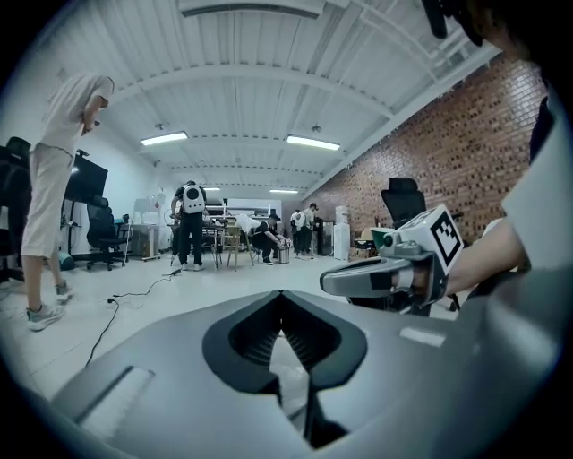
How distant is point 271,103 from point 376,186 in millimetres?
2640

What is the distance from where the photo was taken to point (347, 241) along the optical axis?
302.7 cm

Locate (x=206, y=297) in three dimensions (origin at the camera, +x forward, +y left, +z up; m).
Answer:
(1.012, 0.664, -0.605)

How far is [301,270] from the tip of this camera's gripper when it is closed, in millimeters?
2128

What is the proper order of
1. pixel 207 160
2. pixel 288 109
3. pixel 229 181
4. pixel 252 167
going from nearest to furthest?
1. pixel 288 109
2. pixel 207 160
3. pixel 252 167
4. pixel 229 181

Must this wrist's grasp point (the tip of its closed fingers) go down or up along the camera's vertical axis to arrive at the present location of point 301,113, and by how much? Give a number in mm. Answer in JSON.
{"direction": "up", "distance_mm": 2341}

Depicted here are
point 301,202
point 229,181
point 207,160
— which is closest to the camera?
point 207,160

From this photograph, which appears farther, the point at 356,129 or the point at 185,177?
the point at 185,177

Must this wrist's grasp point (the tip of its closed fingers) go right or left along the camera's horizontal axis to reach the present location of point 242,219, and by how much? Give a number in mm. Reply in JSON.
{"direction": "left", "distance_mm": 641}

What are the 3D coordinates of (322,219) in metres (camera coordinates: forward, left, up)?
(4.722, -1.430, 0.309)

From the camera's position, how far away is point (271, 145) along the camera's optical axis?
9.857 feet

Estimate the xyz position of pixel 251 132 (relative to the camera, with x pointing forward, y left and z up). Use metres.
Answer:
(2.730, 0.736, 2.229)

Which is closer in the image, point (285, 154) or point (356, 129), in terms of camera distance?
point (356, 129)

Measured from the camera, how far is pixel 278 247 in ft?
9.108

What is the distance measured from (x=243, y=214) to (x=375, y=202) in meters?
2.622

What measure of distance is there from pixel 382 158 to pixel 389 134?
1.625 feet

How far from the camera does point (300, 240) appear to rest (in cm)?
371.5

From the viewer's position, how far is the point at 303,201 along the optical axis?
6088mm

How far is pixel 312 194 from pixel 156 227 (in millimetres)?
5405

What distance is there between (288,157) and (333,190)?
173.5 centimetres

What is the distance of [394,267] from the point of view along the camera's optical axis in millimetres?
120

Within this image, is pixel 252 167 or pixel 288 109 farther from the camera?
pixel 252 167

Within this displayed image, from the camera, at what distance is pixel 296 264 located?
100.44 inches

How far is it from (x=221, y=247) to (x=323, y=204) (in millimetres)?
3897

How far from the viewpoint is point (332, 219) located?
13.486 feet

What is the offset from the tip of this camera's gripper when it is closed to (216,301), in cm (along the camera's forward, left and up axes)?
(84.5, 54.8, -54.7)

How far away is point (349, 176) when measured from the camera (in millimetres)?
3283
